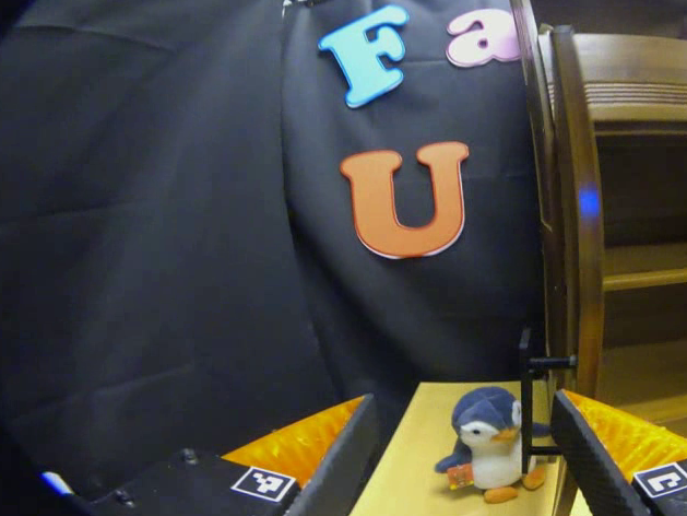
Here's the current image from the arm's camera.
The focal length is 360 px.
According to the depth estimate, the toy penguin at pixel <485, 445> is fifteen inches from the camera.
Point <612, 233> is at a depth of twenty-one inches.
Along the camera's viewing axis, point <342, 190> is thirty-three inches out.
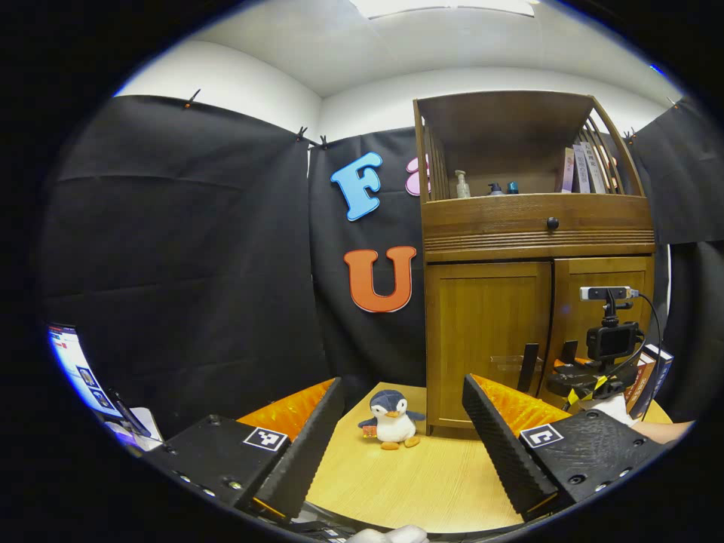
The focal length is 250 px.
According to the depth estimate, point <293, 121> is fifty-two inches from the camera.
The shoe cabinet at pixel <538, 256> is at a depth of fifteen inches.
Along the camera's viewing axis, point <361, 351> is forty-one inches out.
